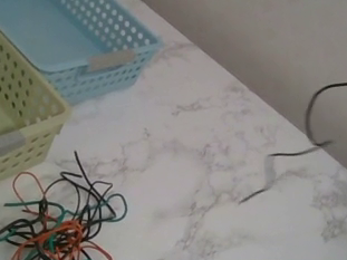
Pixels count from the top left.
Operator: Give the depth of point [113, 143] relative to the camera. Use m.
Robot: 0.540
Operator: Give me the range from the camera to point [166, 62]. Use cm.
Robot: 72.6
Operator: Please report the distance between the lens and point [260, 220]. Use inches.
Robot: 21.8
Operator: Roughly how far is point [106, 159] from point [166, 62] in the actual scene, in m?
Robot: 0.266
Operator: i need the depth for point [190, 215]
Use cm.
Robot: 50.9
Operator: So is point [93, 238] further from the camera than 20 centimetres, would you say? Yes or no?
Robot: yes
